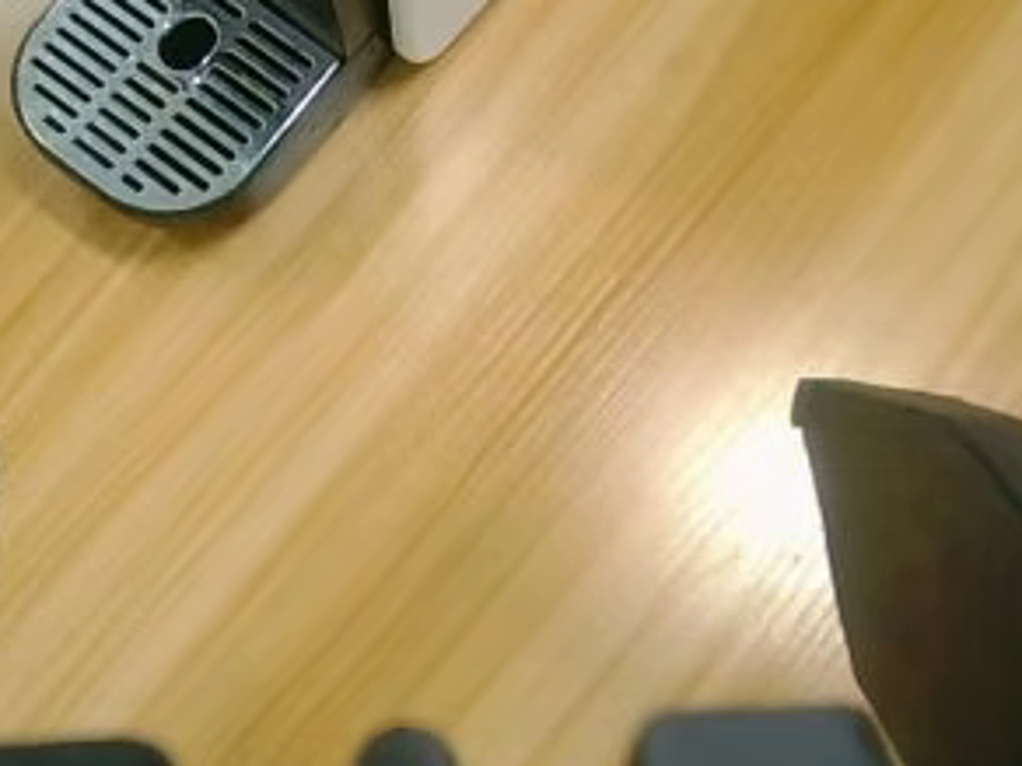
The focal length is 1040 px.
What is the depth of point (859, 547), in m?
0.110
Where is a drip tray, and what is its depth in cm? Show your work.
Pixel: (169, 89)
Endpoints: (53, 7), (279, 165)
Apparent span = √((279 − 53)² + (165 − 7)²) = 276 px
Physical span ≈ 8.5 cm
Distance = focal length × physical span ÷ apparent span = 1040 × 8.5 ÷ 276 = 32.0 cm
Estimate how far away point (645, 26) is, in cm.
32.6
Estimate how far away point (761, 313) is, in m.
0.308
